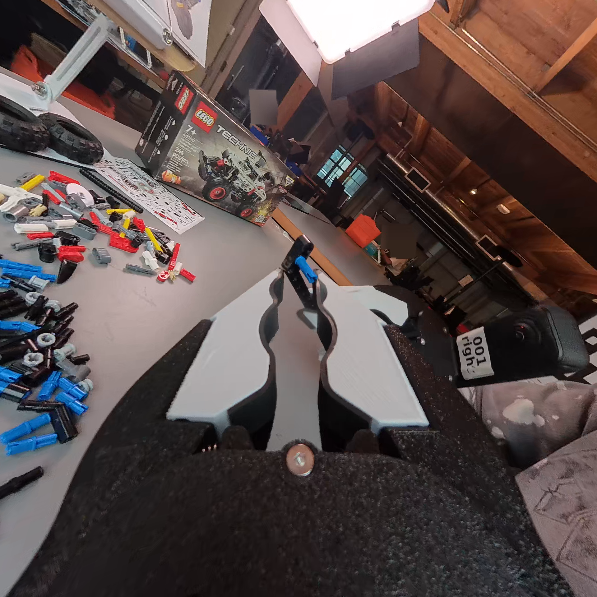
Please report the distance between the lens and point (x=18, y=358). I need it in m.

0.130 metres

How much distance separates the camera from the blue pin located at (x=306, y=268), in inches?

5.2 inches

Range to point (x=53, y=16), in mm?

1092 millimetres

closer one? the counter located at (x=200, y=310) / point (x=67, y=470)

Point (x=67, y=470)

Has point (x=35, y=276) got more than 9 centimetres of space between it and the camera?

Yes

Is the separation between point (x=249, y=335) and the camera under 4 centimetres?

No

